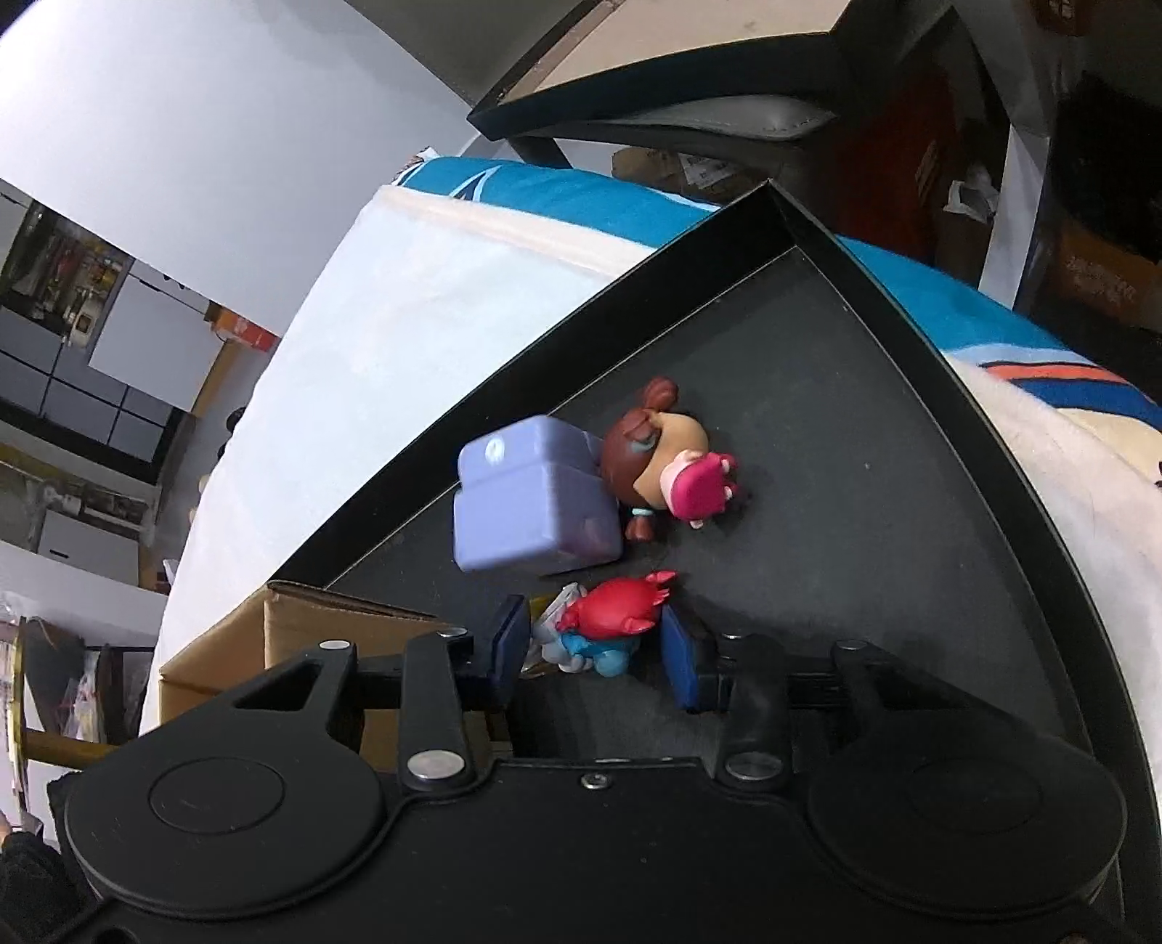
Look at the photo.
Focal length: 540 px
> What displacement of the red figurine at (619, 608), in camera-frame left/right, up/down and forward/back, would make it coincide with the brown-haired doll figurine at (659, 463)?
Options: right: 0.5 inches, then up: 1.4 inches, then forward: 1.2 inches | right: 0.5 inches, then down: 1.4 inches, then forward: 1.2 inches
right: 0.5 inches, then up: 1.4 inches, then forward: 1.2 inches
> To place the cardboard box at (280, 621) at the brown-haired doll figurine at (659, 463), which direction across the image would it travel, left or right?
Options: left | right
right
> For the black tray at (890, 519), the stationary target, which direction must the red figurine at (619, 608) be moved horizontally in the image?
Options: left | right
right
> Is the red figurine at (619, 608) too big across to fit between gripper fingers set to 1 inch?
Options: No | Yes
No
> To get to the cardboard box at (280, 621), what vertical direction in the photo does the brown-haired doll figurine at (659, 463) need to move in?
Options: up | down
down
